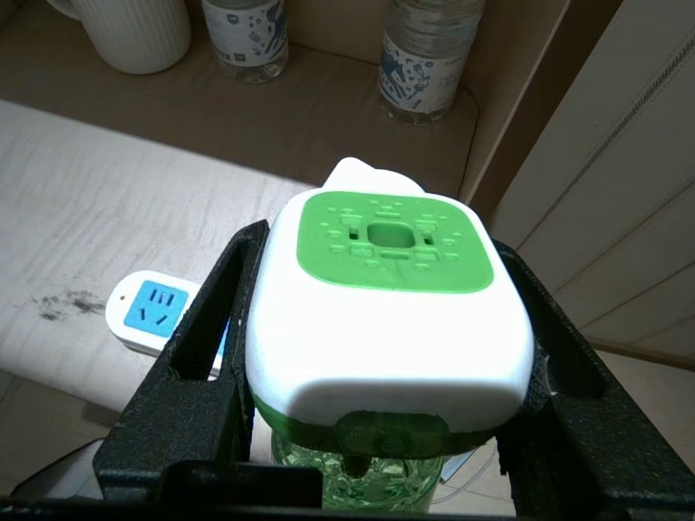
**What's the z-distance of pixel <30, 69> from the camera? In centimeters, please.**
44.0

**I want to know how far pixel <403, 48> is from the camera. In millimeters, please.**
350

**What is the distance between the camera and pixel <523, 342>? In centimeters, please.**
7.8

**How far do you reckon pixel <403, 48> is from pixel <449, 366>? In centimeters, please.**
32.8

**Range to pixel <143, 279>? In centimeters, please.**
31.8

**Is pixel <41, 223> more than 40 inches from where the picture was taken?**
no

